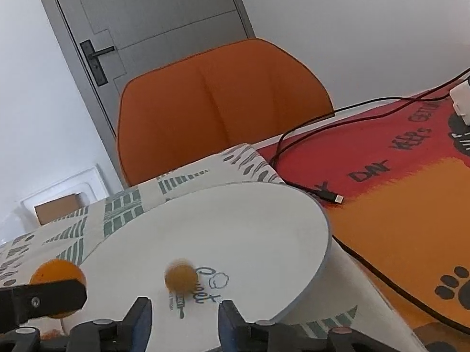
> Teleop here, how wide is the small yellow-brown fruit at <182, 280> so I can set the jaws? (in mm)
25 millimetres.
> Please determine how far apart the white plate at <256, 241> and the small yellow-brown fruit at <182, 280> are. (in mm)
69 millimetres.
